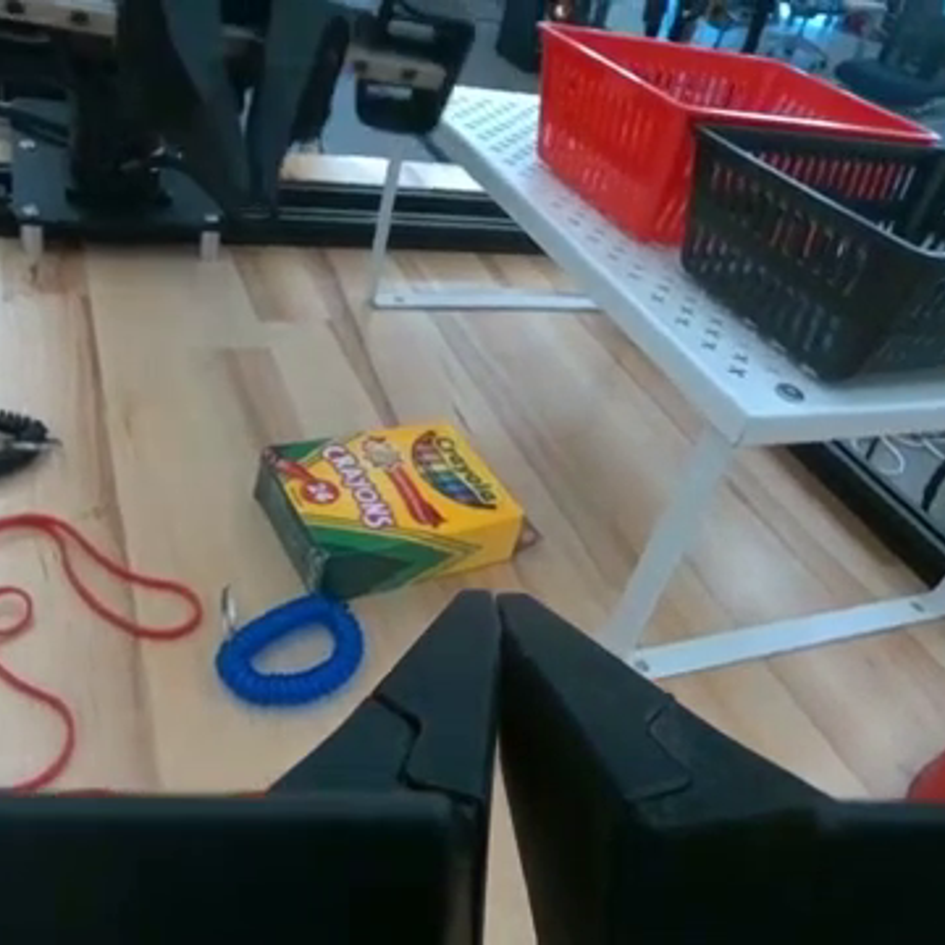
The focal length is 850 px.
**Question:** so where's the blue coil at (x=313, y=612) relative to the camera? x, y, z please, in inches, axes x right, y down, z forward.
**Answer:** -1.8, 2.0, 13.0

